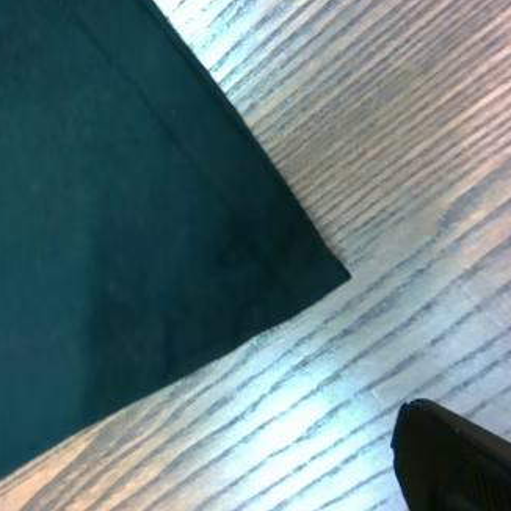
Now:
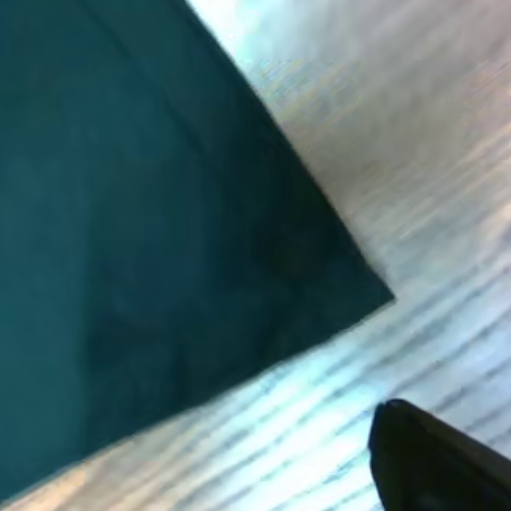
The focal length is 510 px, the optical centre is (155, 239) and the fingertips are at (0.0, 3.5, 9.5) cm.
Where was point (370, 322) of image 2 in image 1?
[329, 298]
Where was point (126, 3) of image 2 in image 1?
[115, 22]
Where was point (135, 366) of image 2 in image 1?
[128, 341]
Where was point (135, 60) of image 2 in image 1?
[121, 67]
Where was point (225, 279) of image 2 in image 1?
[206, 263]
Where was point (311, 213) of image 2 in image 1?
[277, 203]
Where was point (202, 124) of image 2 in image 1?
[182, 127]
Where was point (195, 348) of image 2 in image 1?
[180, 325]
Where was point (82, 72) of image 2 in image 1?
[75, 79]
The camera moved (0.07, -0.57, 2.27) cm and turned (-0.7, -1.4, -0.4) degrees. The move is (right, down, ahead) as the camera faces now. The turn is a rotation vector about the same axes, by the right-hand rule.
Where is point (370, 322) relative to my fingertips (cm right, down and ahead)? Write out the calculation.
In image 1: (329, 298)
Lens distortion: small
Without the rotation = (329, 298) rotated by (0.7, 1.4, 0.4) degrees = (342, 293)
Shift in y = 293 - 322 = -29 px
Pixels from centre = 293 - 239 = 54 px
Depth = (focal length * move down - pixels from centre * move ahead) / shift = (510 * (-0.57) - 54 * 2.27) / (-29) = (-290.7 - 122.58) / (-29) = -413.28 / (-29) = 14.3 cm
Right of the camera = (x - centre x) * depth / focal length = (370 - 155) * 14.3 / 510 = 6.0 cm
Down from the camera = (y - centre y) * depth / focal length = (322 - 239) * 14.3 / 510 = 2.3 cm
From the fingertips = (right, down, depth) - fingertips = (6.0, 2.3, 14.3) - (0.0, 3.5, 9.5) = (6.0, -1.2, 4.8) cm
Between the fingers? no
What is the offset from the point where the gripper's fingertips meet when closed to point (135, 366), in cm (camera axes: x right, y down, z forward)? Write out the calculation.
In image 1: (128, 341)
Lens distortion: small
Without the rotation = (128, 341) rotated by (0.7, 1.4, 0.4) degrees = (140, 334)
Shift in y = 334 - 366 = -32 px
Pixels from centre = 334 - 239 = 95 px
Depth = (focal length * move down - pixels from centre * move ahead) / shift = (510 * (-0.57) - 95 * 2.27) / (-32) = (-290.7 - 215.65) / (-32) = -506.35 / (-32) = 15.8 cm
Right of the camera = (x - centre x) * depth / focal length = (135 - 155) * 15.8 / 510 = -0.6 cm
Down from the camera = (y - centre y) * depth / focal length = (366 - 239) * 15.8 / 510 = 3.9 cm
From the fingertips = (right, down, depth) - fingertips = (-0.6, 3.9, 15.8) - (0.0, 3.5, 9.5) = (-0.6, 0.4, 6.3) cm
Between the fingers? no
